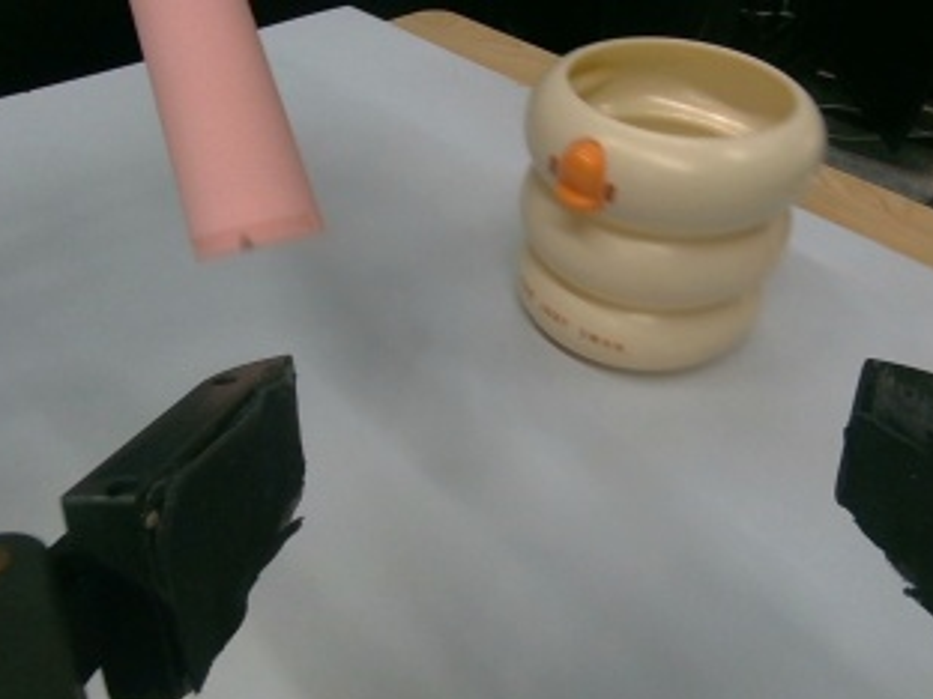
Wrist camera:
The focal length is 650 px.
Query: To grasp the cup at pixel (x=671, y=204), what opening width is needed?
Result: around 9.5 centimeters
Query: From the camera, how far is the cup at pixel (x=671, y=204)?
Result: around 19.9 centimeters
